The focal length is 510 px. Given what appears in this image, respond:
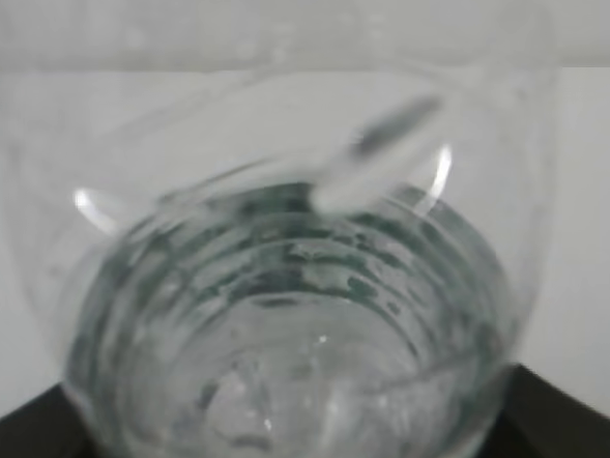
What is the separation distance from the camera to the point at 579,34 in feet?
1.057

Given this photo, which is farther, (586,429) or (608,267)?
(608,267)

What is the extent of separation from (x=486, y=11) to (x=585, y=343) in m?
0.243

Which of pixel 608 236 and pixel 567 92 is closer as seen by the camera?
pixel 608 236

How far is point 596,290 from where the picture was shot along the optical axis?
0.179 metres

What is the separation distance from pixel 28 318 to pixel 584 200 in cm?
23.0

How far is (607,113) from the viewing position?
269 mm

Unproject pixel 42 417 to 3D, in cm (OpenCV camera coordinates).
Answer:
(-3.6, 2.6, 7.1)

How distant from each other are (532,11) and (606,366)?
249mm

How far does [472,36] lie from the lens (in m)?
0.337

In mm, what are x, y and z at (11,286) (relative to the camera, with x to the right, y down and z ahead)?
(-123, 24, 215)

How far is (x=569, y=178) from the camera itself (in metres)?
0.228

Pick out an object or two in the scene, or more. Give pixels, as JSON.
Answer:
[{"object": "bottle", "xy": [277, 288]}]

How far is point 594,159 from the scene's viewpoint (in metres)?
0.238

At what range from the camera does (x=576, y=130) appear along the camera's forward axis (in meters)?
0.259

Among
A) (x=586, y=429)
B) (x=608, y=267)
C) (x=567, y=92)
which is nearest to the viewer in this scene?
(x=586, y=429)

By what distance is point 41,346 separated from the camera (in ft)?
0.614

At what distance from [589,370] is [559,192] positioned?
92mm
